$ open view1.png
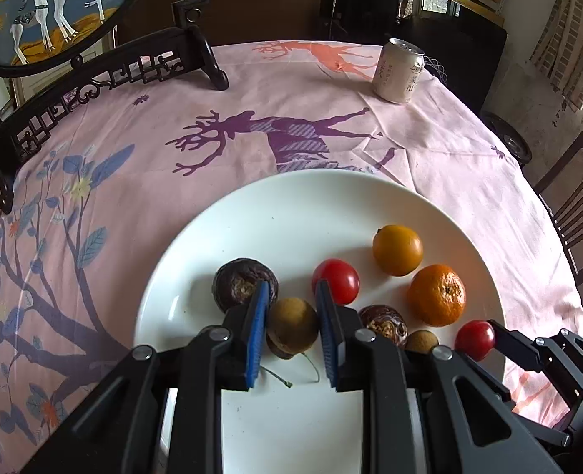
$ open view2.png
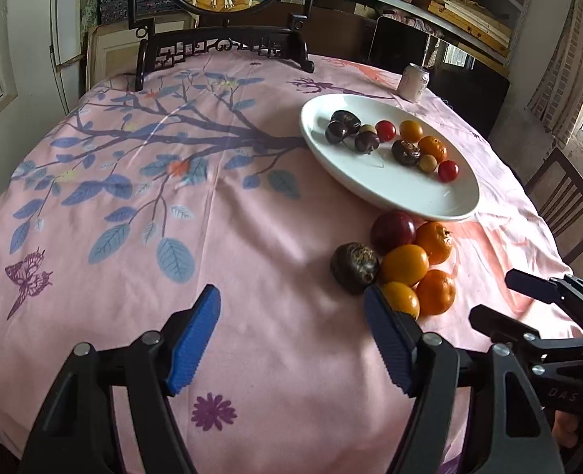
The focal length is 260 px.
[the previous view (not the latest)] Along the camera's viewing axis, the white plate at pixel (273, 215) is 185 mm out.
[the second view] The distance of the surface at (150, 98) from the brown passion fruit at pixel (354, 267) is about 400 mm.
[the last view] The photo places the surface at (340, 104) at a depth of 338 mm.
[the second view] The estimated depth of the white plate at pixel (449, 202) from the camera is 271 mm.
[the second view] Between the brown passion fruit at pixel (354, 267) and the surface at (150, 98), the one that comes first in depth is the brown passion fruit at pixel (354, 267).
